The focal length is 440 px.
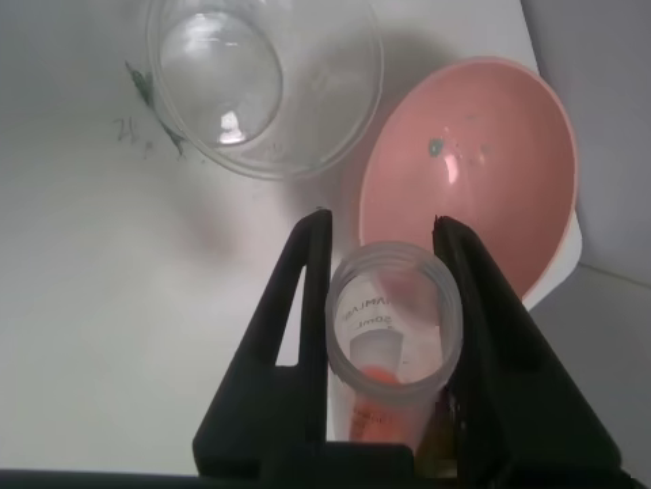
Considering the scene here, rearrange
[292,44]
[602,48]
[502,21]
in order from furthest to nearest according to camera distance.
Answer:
[502,21] > [602,48] > [292,44]

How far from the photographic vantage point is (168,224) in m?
0.25

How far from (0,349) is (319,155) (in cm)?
20.1

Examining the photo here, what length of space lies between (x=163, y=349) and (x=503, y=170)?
24.6cm

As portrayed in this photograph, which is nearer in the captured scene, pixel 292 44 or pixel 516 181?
pixel 292 44

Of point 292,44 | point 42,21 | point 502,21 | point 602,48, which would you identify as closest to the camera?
point 42,21

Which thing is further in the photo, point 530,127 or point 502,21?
point 502,21

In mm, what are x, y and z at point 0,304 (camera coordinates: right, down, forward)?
(-164, 31, 227)

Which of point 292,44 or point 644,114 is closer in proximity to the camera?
point 292,44

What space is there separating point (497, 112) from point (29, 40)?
0.25 m

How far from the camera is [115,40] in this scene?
218 mm

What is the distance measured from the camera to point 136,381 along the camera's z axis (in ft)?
0.87

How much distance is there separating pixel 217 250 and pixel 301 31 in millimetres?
134

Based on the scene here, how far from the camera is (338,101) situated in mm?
269

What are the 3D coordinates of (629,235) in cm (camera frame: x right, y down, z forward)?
(25.0, -0.7, 34.8)

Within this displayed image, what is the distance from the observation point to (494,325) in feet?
0.28

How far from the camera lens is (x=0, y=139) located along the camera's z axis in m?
0.21

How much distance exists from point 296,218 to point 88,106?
4.89 inches

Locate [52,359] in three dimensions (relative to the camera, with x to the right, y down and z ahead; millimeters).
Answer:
(-148, 62, 244)

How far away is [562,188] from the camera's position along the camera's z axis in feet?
0.88

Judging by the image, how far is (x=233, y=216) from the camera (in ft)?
0.86

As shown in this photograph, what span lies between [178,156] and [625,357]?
459 mm

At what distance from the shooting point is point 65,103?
0.22 m
